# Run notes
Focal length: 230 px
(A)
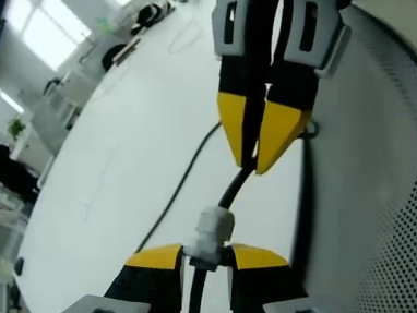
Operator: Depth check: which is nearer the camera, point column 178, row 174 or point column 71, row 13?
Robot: point column 178, row 174
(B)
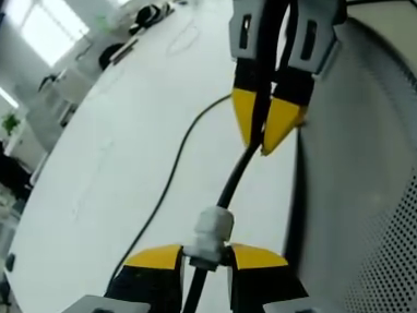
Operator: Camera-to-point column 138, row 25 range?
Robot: around 138.2 cm
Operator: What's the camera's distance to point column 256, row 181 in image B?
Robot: around 37.7 cm
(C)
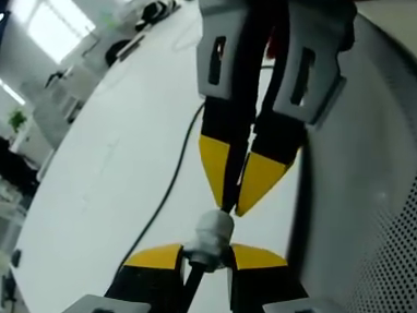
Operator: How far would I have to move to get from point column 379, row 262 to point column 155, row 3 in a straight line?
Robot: around 165.1 cm
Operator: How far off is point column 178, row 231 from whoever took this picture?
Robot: around 40.1 cm
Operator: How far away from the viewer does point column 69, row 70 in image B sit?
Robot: around 274.0 cm
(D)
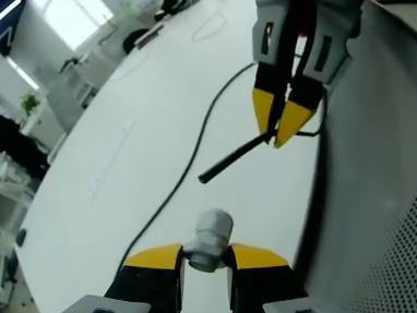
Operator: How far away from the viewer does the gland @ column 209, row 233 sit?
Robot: around 10.9 cm
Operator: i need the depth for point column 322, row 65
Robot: around 13.5 cm
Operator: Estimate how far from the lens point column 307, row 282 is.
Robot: around 25.0 cm
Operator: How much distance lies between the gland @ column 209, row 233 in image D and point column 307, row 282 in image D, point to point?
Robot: around 23.0 cm
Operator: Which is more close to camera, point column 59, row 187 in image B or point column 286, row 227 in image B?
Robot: point column 286, row 227 in image B
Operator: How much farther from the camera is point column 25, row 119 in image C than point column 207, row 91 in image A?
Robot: 218.8 cm
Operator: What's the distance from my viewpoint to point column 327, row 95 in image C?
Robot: around 8.8 cm
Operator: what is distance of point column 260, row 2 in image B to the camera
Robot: around 12.6 cm
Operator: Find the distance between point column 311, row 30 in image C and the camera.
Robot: around 8.1 cm
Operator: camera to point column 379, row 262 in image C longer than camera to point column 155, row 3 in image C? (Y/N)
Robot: N
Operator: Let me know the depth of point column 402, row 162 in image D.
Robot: around 24.8 cm
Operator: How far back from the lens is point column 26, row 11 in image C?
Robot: around 235.3 cm
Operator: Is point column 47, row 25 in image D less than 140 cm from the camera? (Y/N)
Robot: N
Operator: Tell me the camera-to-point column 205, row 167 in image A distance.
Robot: around 44.7 cm
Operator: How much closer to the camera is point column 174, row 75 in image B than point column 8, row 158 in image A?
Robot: 121.1 cm
